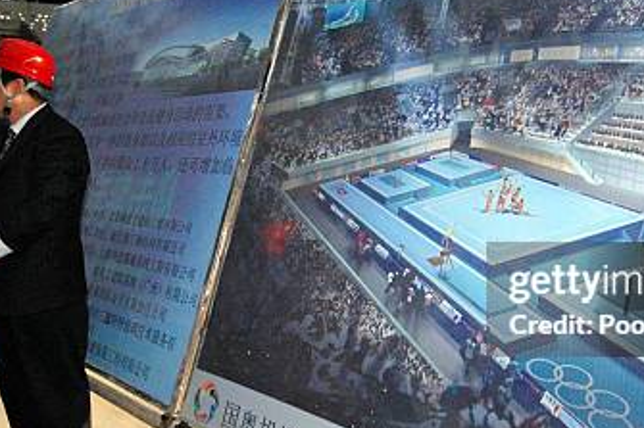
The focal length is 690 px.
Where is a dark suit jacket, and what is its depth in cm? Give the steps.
Location: (33, 215)
Edges: (27, 313), (43, 108)
Size in pixels = sqrt((43 - 27)^2 + (313 - 108)^2) = 206 px
Actual size ≈ 76.3 cm
Distance = focal length * actual size / size in pixels = 690 * 76.3 / 206 = 255.6 cm
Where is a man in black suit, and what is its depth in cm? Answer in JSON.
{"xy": [33, 273], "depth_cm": 254.0}
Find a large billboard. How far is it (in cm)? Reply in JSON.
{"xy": [164, 137], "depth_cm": 274.3}
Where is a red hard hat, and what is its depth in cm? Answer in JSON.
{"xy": [24, 60], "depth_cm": 260.9}
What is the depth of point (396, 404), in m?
1.765
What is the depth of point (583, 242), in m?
1.557
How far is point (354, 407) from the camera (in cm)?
184.1
